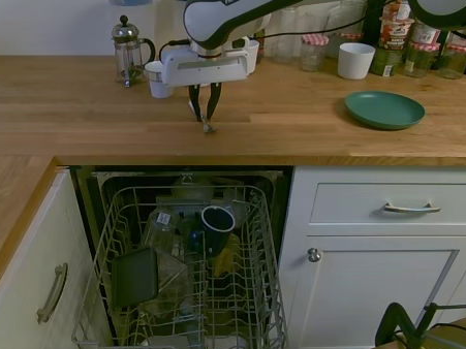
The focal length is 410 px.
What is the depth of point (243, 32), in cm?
74.1
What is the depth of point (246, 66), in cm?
91.7
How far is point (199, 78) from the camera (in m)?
0.91
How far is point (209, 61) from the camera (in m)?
0.89
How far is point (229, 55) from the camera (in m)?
0.88
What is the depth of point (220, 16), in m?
0.67
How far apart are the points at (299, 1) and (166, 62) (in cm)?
33.8
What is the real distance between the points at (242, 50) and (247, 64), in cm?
3.9
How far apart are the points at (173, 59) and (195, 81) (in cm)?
7.4
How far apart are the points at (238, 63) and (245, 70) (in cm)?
2.6
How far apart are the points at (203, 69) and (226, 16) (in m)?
0.23
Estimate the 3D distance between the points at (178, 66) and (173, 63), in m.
0.01
